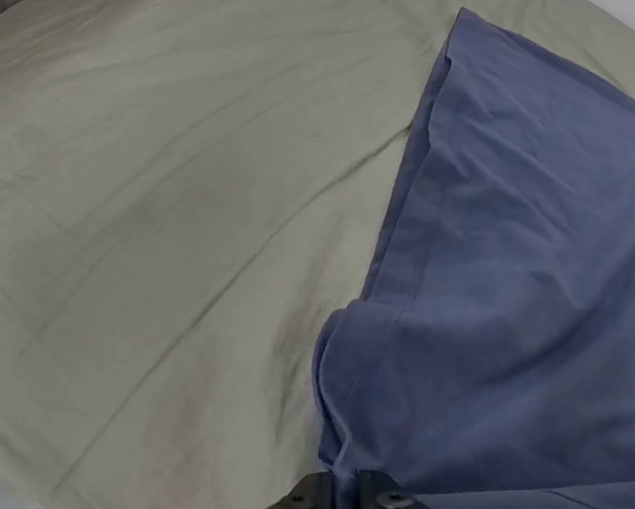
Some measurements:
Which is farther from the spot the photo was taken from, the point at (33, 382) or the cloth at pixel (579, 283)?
cloth at pixel (579, 283)
